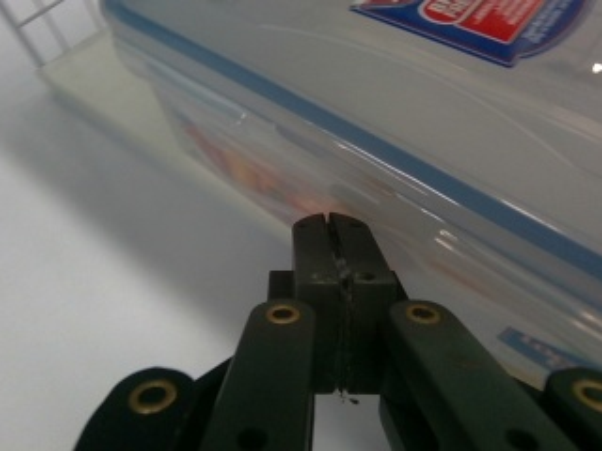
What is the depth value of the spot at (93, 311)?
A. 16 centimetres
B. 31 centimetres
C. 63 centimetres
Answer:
A.
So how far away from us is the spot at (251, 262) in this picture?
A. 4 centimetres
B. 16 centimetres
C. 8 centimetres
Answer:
B.
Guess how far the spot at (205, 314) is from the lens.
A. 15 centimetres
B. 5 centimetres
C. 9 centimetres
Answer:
A.
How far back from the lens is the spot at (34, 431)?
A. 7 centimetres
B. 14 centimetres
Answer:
B.
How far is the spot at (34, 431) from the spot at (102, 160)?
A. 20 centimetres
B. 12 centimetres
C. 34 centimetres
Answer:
B.
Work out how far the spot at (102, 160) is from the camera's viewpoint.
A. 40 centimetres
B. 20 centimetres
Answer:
B.
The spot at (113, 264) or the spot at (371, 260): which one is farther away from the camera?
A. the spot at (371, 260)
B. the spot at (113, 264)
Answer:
B.
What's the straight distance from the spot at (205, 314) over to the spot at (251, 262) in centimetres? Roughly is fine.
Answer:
3 centimetres
